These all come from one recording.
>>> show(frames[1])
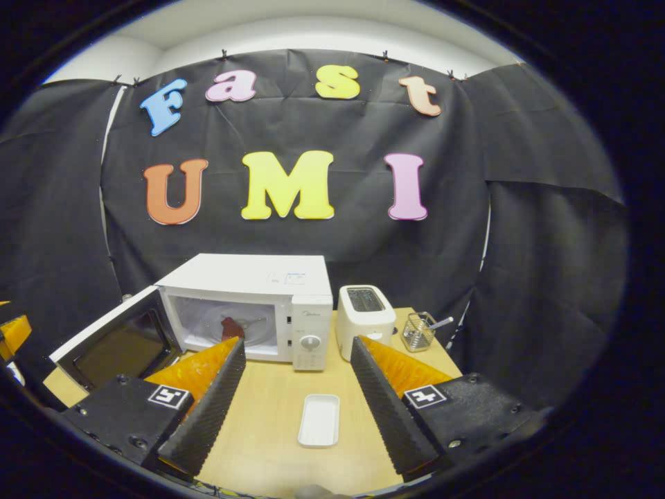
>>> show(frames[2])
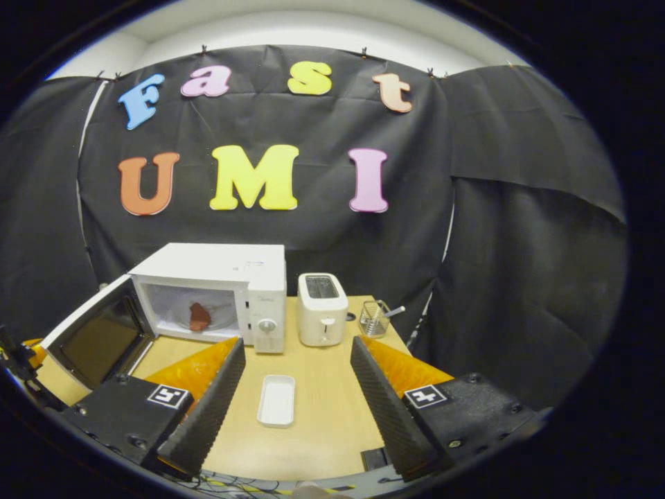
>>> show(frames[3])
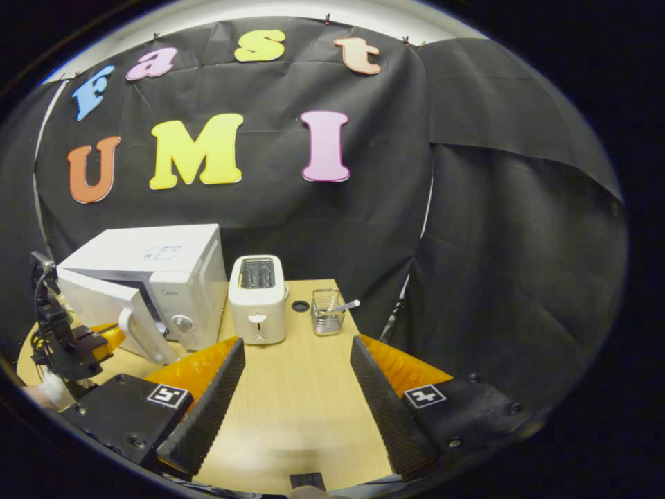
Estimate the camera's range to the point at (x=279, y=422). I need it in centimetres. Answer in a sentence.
From the lens, the point at (x=279, y=422) is about 29.0 cm away.
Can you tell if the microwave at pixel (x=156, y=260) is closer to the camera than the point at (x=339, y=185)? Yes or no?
Yes.
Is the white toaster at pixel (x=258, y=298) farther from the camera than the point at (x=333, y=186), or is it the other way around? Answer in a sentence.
Of the white toaster at pixel (x=258, y=298) and the point at (x=333, y=186), the one farther from the camera is the point at (x=333, y=186).
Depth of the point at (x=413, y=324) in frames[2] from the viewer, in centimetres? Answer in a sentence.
Looking through the camera, the point at (x=413, y=324) in frames[2] is about 122.6 cm away.
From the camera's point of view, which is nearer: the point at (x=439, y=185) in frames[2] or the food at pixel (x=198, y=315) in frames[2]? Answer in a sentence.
Weighing the point at (x=439, y=185) in frames[2] against the food at pixel (x=198, y=315) in frames[2] for camera distance, the nearer is the food at pixel (x=198, y=315) in frames[2].
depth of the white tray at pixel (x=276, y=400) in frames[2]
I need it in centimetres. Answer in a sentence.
Along the camera's viewing axis, the white tray at pixel (x=276, y=400) in frames[2] is 36.9 cm out.
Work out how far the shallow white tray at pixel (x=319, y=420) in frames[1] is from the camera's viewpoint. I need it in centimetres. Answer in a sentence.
Along the camera's viewing axis, the shallow white tray at pixel (x=319, y=420) in frames[1] is 32.0 cm out.
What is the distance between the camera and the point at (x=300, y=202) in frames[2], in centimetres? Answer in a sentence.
Seen from the camera, the point at (x=300, y=202) in frames[2] lies at a depth of 89.9 cm.
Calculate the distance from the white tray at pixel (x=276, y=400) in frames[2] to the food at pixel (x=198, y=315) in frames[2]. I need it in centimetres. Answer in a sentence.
From the white tray at pixel (x=276, y=400) in frames[2] to the food at pixel (x=198, y=315) in frames[2] it is 37.9 cm.
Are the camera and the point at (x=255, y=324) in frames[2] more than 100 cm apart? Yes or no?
No.
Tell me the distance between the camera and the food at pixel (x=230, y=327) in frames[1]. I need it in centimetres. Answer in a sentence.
The food at pixel (x=230, y=327) in frames[1] is at a depth of 55.2 cm.
